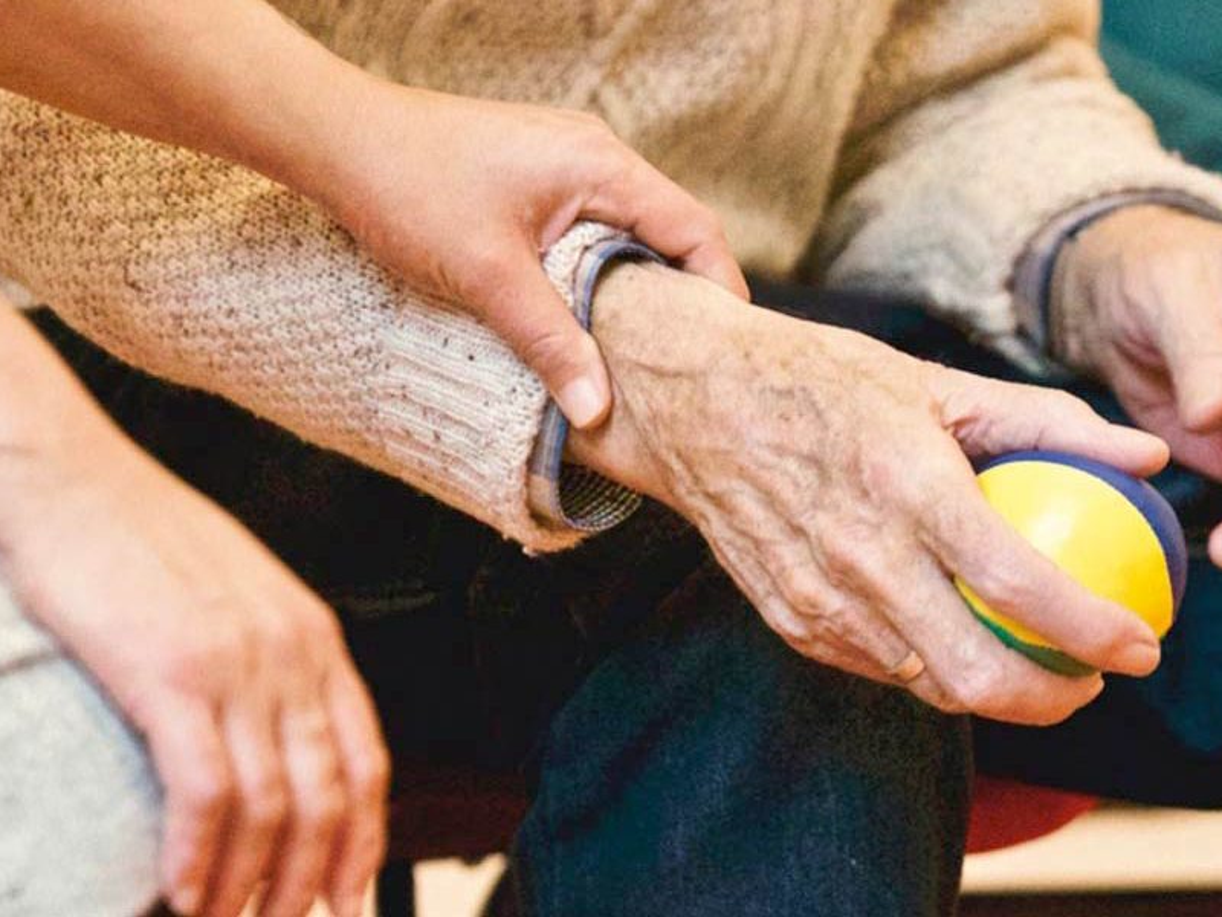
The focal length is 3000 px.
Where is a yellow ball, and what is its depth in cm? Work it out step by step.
Position in the image: (1086, 541)
Edges: (986, 465), (1173, 612)
Size in the image = sqrt((1173 - 986)^2 + (612 - 465)^2) = 238 px
Real size: about 6.4 cm
Depth = focal length * real size / size in the image = 3000 * 6.4 / 238 = 80.7 cm
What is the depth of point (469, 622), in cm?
96.1
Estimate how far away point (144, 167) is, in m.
0.890
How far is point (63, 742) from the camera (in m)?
0.727
